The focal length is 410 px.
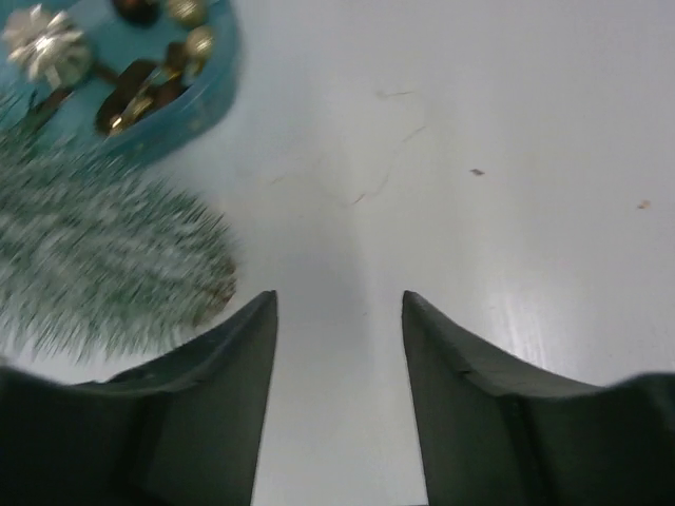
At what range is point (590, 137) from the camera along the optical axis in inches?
13.95

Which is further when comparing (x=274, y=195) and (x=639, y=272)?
(x=274, y=195)

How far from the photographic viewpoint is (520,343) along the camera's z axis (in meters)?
0.344

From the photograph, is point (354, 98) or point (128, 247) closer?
point (128, 247)

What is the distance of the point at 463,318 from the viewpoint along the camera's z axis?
1.166 ft

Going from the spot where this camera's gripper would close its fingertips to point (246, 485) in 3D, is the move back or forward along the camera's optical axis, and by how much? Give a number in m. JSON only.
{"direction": "back", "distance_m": 0.047}

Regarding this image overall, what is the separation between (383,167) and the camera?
387 millimetres

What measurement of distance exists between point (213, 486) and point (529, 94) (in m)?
0.397

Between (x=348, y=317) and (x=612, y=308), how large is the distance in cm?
21.9

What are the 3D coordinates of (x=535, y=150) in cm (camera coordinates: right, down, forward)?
(17.0, -9.3, 36.2)

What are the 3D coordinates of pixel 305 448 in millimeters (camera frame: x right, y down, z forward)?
(-33, 172, 366)

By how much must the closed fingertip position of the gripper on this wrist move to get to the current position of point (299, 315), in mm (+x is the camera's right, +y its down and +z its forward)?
(-39, 39, 234)

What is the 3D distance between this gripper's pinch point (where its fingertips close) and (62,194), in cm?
13.9

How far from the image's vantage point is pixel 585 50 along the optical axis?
1.195 feet

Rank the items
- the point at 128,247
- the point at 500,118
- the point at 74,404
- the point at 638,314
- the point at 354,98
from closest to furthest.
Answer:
the point at 74,404 → the point at 128,247 → the point at 638,314 → the point at 500,118 → the point at 354,98

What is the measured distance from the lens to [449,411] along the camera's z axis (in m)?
0.086

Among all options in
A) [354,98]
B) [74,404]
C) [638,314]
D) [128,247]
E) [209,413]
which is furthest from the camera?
[354,98]

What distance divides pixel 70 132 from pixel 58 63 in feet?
0.242

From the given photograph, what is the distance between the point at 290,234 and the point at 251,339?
29.1cm

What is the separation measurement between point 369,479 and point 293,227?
0.235 m

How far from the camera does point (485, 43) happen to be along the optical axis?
383mm

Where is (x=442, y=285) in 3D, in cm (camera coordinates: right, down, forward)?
(8.8, 2.6, 36.3)

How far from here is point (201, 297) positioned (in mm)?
314

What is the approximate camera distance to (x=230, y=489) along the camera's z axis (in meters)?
0.089

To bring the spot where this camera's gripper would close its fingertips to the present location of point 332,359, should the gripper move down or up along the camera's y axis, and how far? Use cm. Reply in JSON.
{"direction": "down", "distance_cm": 7.7}

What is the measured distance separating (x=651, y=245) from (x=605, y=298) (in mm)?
57
